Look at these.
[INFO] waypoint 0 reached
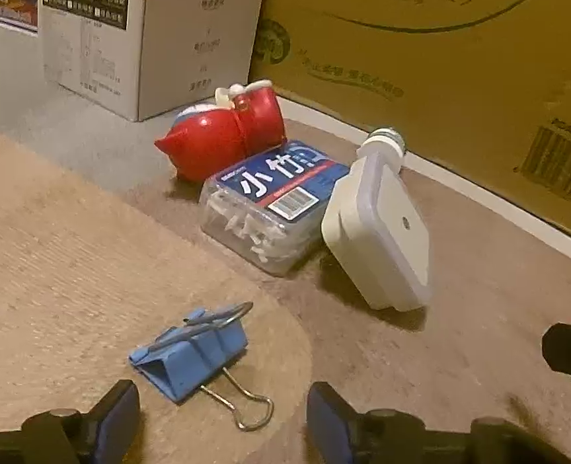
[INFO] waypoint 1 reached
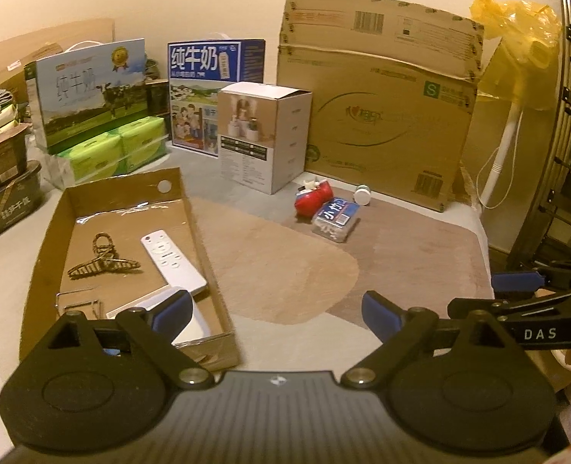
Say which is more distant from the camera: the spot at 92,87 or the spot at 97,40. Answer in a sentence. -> It would be the spot at 97,40.
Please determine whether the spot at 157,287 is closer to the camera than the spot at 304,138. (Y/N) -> Y.
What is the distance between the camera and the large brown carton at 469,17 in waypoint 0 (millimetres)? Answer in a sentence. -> That's 311 millimeters.
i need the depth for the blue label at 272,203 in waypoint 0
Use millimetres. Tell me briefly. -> 231 millimeters, roughly.
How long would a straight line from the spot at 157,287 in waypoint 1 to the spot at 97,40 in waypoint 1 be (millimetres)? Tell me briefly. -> Close to 1792 millimeters.
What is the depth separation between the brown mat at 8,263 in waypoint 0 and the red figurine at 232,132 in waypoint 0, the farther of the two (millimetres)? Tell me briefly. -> Something like 51 millimeters.
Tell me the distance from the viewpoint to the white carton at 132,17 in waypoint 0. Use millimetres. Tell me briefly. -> 285 millimeters, roughly.
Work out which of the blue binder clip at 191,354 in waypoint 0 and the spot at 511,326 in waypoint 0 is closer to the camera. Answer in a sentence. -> The blue binder clip at 191,354 in waypoint 0 is closest.
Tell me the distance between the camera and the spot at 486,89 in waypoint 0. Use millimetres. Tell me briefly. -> Somewhere near 331 millimeters.
